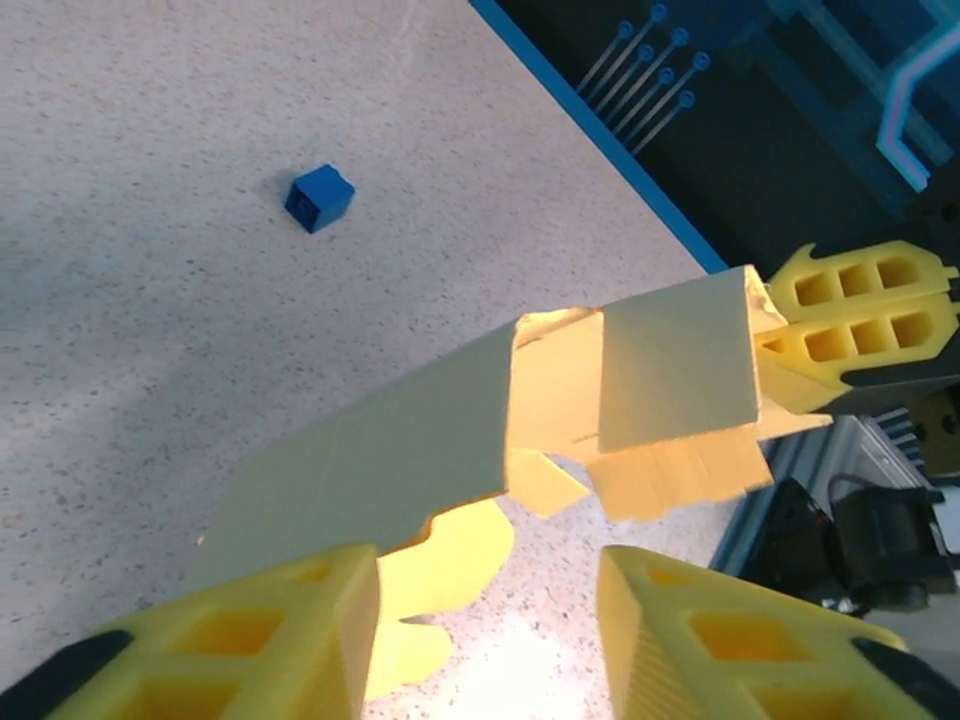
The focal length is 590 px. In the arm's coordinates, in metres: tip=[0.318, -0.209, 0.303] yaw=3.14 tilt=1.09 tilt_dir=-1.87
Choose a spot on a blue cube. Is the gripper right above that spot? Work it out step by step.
Blue cube: pixel (318, 201)
Where the gripper would land: (229, 666)
Gap right in the picture ≈ -0.008 m (as if seen from straight overhead; perspective puts the point's pixel right of the landing spot)
Gap up in the picture ≈ 0.308 m
Picture right, in the arm's axes = (cos(yaw), sin(yaw)) = (cos(3.14), sin(3.14)) = (-1.000, 0.002)
Picture up, in the arm's axes = (-sin(yaw), cos(yaw)) = (-0.002, -1.000)
Move = gap right × picture right + gap up × picture up = -0.008 × (-1.000, 0.002) + 0.308 × (-0.002, -1.000) = (0.007, -0.308) m
Target = tip + move = (0.318, -0.209) + (0.007, -0.308) = (0.325, -0.517) m
Length of the move = √(0.007² + (-0.308)²) = 0.308 m
Lined up (within 0.02 m)? 0.308 ≥ 0.02, so no
